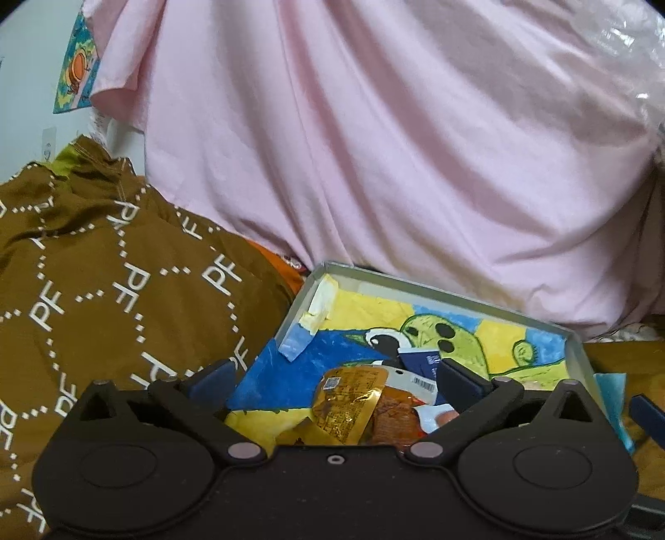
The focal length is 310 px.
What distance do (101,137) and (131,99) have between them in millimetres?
72

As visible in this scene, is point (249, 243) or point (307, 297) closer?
point (249, 243)

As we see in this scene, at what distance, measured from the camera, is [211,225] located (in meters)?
0.274

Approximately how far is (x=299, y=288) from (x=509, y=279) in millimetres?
235

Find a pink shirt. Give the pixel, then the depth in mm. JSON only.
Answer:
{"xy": [395, 146], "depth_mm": 301}

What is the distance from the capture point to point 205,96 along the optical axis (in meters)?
0.280

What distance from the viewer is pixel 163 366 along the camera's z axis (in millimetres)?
164

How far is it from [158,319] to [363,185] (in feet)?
0.752

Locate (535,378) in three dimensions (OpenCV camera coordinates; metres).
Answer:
(0.225, 0.104, 0.288)

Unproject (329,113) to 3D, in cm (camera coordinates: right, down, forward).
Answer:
(-0.7, -18.0, 28.7)

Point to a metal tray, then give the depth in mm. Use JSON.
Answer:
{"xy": [300, 304], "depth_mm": 302}

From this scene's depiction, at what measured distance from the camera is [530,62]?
0.244m

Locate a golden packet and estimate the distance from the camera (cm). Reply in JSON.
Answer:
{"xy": [350, 399], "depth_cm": 22.4}

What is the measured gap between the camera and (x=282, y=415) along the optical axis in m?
0.222

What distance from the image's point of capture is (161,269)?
19.1 cm

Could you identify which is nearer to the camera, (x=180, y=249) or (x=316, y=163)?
(x=180, y=249)

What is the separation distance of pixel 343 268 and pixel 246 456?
30.2 centimetres

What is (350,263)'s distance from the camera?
0.348 meters

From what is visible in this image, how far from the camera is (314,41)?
0.869ft

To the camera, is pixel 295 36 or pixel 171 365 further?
pixel 295 36
